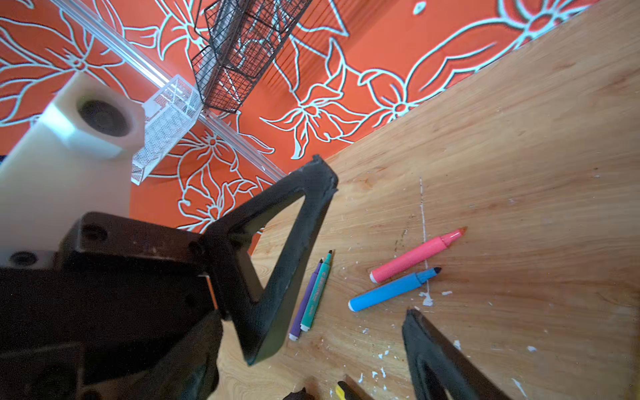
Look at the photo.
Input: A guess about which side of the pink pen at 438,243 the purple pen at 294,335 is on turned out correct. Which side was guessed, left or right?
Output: Left
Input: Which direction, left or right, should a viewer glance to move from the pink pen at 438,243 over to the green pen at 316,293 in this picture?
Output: Left
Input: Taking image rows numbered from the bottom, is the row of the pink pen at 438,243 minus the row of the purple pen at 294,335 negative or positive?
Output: Positive
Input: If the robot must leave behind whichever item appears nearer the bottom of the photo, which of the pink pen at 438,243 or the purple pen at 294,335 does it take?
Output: The pink pen
